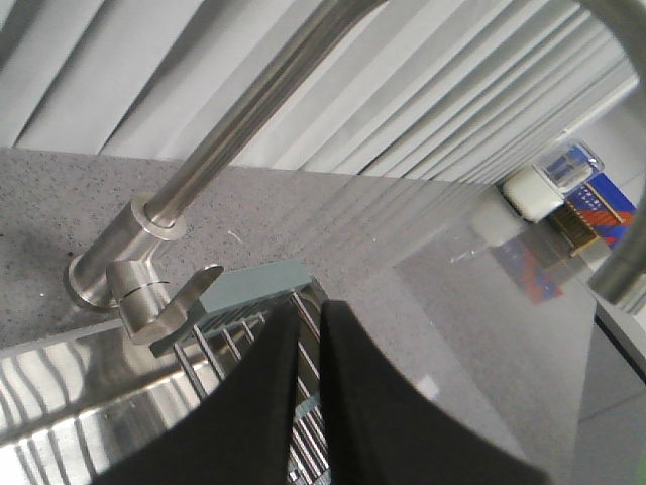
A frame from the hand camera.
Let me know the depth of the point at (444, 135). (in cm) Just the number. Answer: 106.8
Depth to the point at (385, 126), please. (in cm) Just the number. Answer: 83.9
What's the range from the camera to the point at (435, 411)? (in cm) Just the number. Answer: 7.2
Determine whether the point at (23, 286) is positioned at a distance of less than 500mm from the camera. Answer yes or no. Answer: Yes
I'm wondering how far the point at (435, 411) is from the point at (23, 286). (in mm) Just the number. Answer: 343
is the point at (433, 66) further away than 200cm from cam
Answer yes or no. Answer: No
